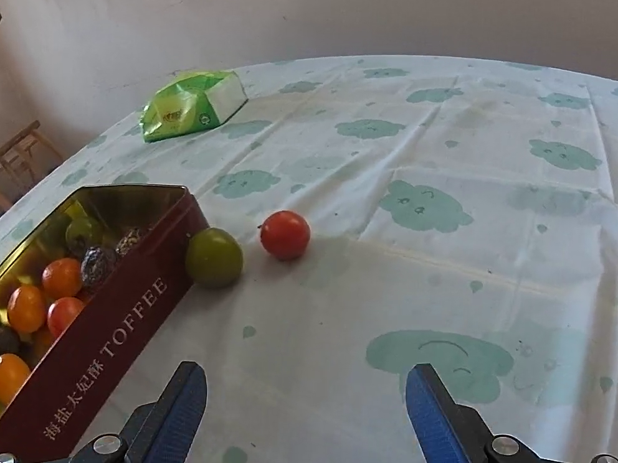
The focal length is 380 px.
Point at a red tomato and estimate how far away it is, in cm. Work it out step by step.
Location: (284, 234)
Edge pixels: (267, 217), (304, 253)
Span in the image = sqrt((304 - 267)**2 + (253 - 217)**2) = 52 px
Physical span ~ 3.2 cm
Depth = focal length * physical span / span in the image = 380 * 3.2 / 52 = 23.4 cm
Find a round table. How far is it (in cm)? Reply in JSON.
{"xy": [552, 252], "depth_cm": 19.2}
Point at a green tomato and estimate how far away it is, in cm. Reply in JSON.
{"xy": [213, 256], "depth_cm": 22.3}
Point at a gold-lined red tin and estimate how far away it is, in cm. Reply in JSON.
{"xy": [103, 339], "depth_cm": 19.3}
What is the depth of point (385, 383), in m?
0.168
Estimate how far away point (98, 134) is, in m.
1.736
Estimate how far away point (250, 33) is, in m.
0.869
